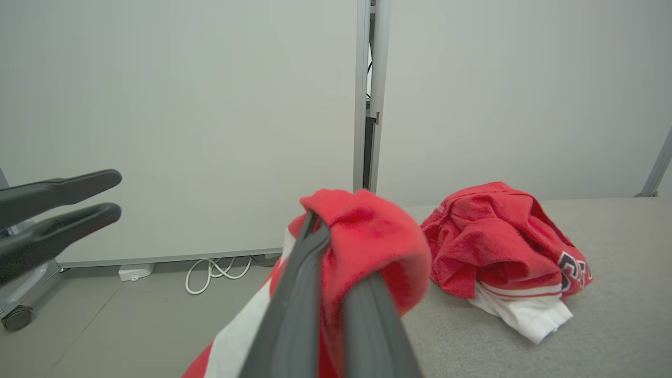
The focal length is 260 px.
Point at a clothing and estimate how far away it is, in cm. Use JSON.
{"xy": [526, 250], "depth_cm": 21.8}
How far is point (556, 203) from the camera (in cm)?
48.9
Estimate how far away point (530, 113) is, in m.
0.732
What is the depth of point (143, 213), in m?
0.730
